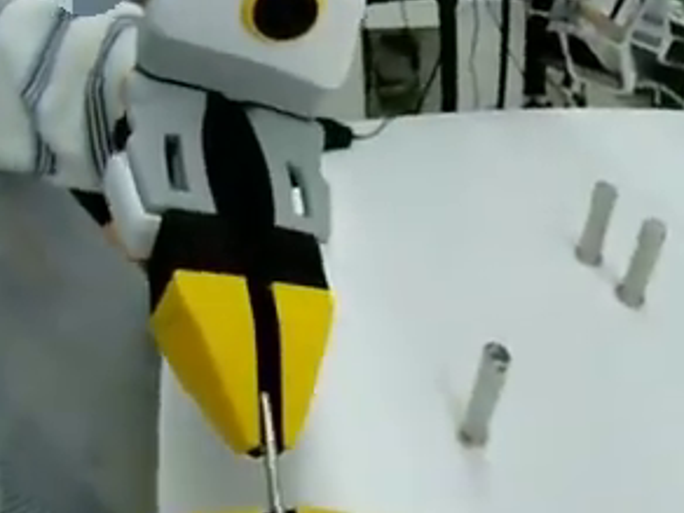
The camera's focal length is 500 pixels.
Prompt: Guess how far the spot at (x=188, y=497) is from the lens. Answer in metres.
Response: Roughly 0.216 metres.

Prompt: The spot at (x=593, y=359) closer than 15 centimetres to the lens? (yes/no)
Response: No.

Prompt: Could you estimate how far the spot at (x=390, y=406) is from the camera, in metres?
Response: Roughly 0.264 metres.

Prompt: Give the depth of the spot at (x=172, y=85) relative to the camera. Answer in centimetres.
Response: Roughly 16.1 centimetres.

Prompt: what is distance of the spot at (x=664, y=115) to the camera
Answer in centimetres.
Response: Roughly 69.2 centimetres.

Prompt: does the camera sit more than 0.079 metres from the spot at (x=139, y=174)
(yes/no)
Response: Yes.

